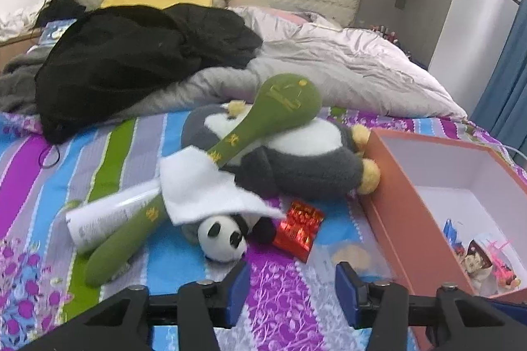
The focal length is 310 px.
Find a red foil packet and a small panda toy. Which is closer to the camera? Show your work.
Red foil packet: pixel (300, 227), depth ≈ 45.1 cm
Small panda toy: pixel (224, 235), depth ≈ 35.3 cm
Compare the depths: 35.3 < 45.1
Closer: small panda toy
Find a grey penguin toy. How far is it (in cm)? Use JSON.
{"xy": [311, 161], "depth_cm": 44.2}
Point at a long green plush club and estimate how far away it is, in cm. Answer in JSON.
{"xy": [236, 144], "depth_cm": 41.9}
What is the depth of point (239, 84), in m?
0.625
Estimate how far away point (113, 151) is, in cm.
48.2
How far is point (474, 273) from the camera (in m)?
0.402
